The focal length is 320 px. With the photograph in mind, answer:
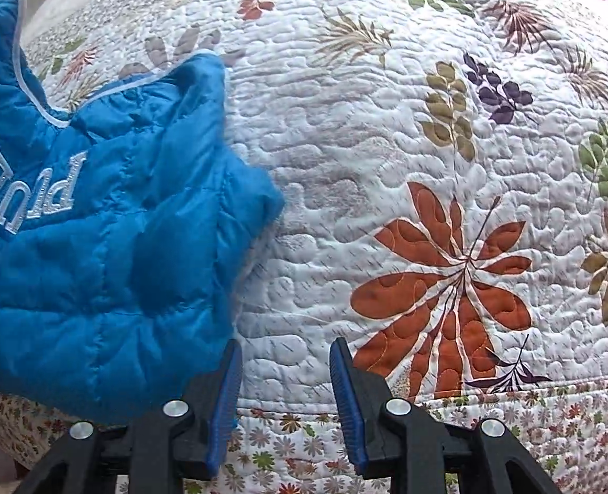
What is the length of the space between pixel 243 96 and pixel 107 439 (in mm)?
252

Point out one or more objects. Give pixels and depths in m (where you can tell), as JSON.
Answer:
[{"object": "quilt", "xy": [417, 144], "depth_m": 0.219}, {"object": "white lettering", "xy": [19, 187]}]

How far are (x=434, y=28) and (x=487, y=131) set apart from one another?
13.1 cm

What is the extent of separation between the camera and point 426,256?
216 millimetres

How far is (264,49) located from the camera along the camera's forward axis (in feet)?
0.848

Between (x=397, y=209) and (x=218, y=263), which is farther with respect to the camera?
(x=397, y=209)

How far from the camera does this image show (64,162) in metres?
0.203

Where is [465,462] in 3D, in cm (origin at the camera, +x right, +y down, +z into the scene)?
(4.3, 5.5, 6.2)

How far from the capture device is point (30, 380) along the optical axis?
0.145 meters

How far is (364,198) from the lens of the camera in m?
0.203

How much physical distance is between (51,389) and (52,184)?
156mm

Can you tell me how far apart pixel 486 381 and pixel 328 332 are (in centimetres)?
13.5

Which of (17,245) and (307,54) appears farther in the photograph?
(307,54)

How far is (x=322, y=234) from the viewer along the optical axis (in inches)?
8.03

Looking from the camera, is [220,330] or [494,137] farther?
[494,137]

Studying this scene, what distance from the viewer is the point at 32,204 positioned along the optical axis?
7.50 inches

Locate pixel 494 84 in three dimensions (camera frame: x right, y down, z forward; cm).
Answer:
(18.6, -15.9, 24.3)

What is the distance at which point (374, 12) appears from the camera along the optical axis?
0.259 m
